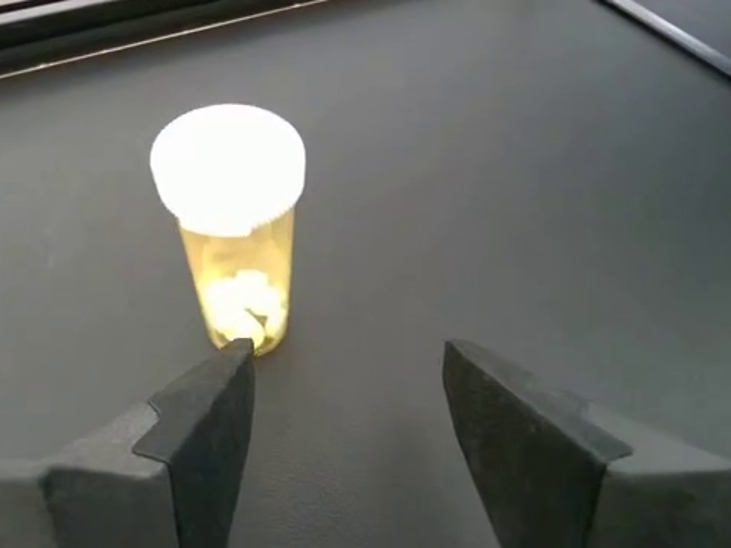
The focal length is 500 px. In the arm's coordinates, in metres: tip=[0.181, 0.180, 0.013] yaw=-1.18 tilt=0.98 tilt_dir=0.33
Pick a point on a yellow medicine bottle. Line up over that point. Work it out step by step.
Yellow medicine bottle: pixel (233, 229)
Spot straight below the gripper: (329, 404)
Error right in the image ~ -0.025 m
Error up in the image ~ 0.013 m
Image right, in the arm's axes = (cos(yaw), sin(yaw)) = (cos(-1.18), sin(-1.18)) = (0.381, -0.925)
Image up, in the arm's axes = (-sin(yaw), cos(yaw)) = (0.925, 0.381)
Move = error right * image right + error up * image up = -0.025 * (0.381, -0.925) + 0.013 * (0.925, 0.381) = (0.002, 0.028) m
Goal = tip + move = (0.181, 0.180) + (0.002, 0.028) = (0.183, 0.208) m
Length of the move = sqrt(0.002**2 + 0.028**2) = 0.028 m
Lined up already (within 0.02 m)? 0.028 >= 0.02, so no
